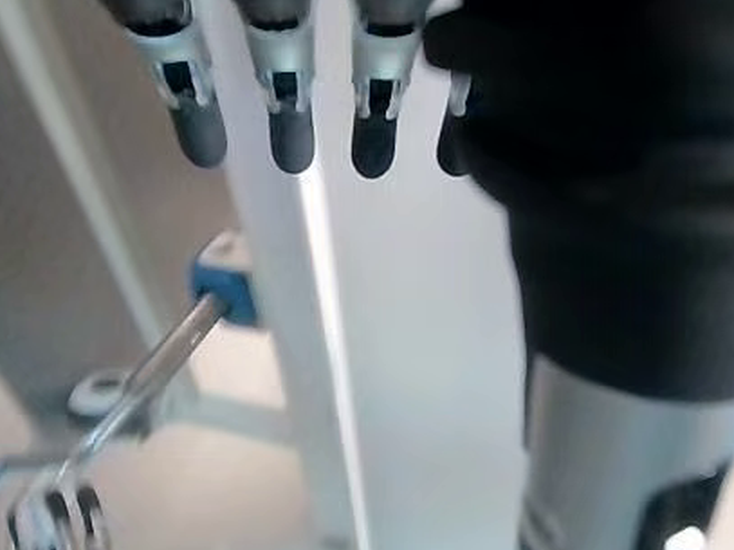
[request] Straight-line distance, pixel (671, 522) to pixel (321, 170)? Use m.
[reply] Around 0.201 metres, point to point.
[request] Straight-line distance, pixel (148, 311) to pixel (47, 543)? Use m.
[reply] Around 0.373 metres, point to point.
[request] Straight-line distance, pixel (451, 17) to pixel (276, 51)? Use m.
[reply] Around 0.093 metres, point to point.
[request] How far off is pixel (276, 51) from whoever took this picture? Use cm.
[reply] Estimated at 14.7 centimetres.
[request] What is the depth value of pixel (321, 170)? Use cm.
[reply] About 25.2 centimetres.
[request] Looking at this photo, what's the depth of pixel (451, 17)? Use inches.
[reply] Roughly 2.5 inches from the viewpoint.
